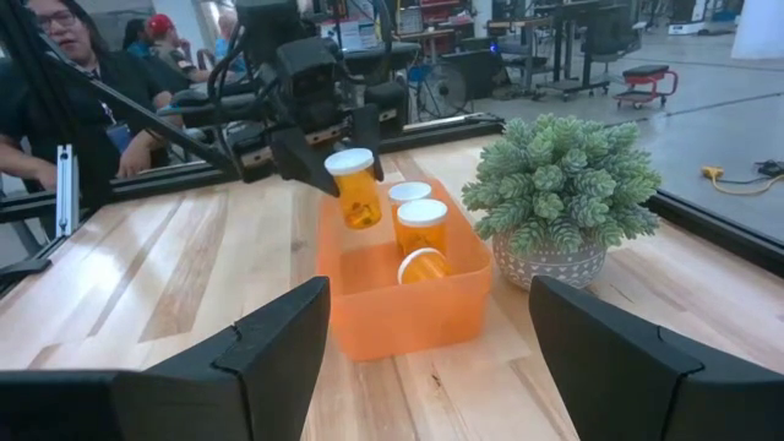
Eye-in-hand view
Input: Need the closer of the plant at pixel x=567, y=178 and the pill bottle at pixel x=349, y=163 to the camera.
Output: the plant
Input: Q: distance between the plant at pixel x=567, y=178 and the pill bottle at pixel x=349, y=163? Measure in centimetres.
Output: 17.9 centimetres
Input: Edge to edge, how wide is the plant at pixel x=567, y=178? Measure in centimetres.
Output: 10.0 centimetres
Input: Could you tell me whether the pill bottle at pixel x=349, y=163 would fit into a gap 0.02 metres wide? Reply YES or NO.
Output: NO
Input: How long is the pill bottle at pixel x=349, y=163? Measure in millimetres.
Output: 74 millimetres
